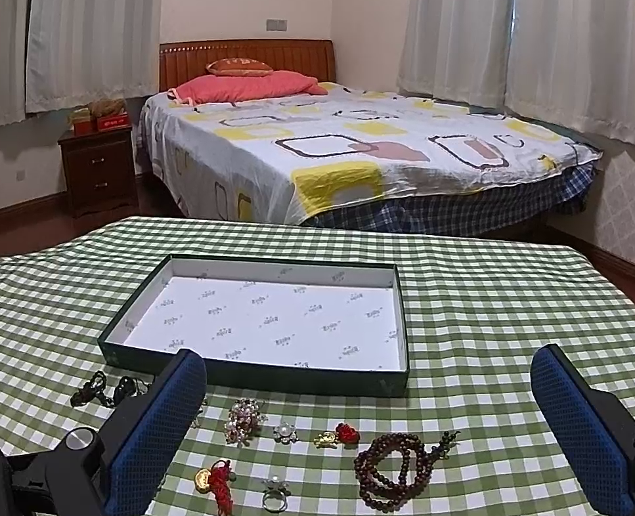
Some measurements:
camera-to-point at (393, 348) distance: 0.4 metres
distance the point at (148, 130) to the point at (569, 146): 2.2 metres
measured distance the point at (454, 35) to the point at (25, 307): 2.2 metres
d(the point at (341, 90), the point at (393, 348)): 2.5 metres
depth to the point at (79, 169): 2.0 metres
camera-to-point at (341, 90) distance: 2.6 metres
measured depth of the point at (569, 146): 1.4 metres
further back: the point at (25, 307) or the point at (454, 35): the point at (454, 35)
